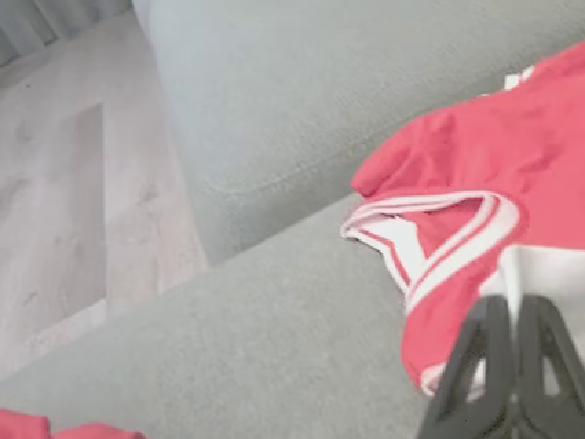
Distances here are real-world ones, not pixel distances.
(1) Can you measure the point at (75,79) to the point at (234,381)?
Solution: 2.619 metres
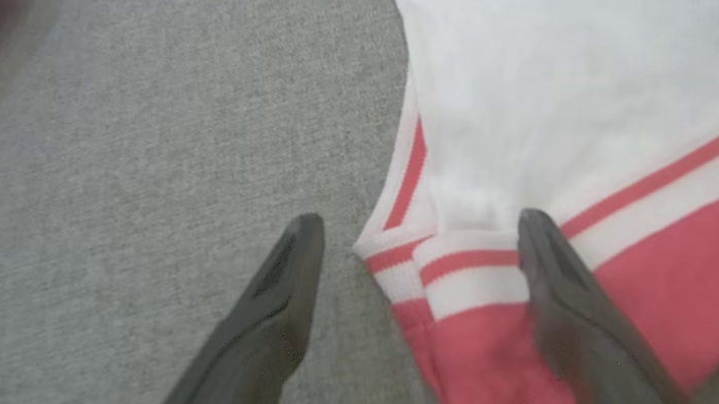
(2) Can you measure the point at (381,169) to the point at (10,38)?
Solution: 0.158 metres
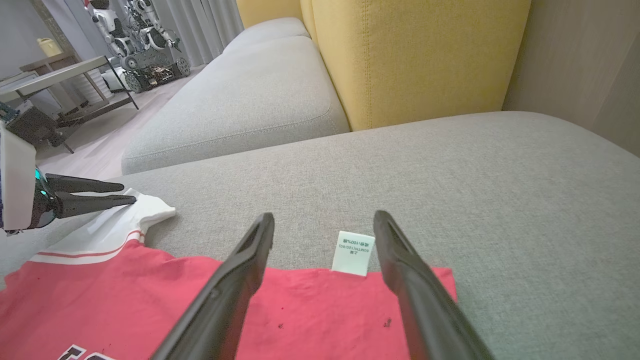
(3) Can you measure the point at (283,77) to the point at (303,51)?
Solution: 0.381 metres
